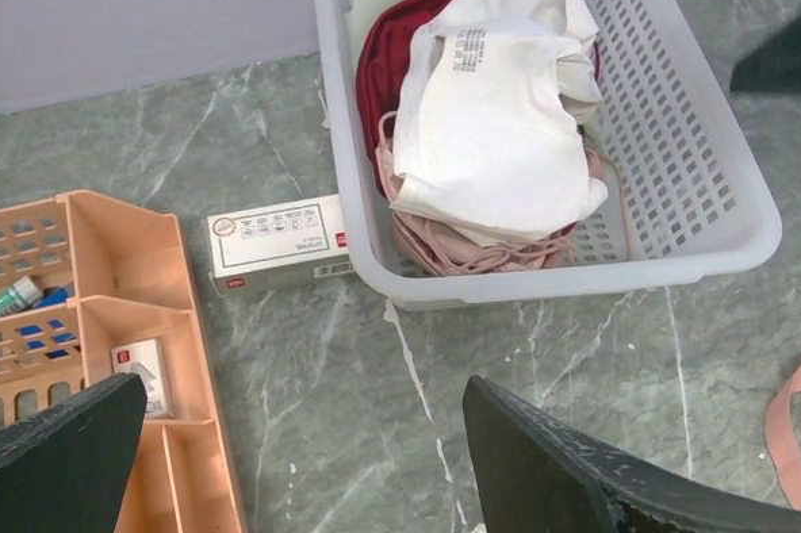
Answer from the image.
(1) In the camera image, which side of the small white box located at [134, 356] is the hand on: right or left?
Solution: right
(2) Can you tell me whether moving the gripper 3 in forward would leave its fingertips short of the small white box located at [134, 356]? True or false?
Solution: true
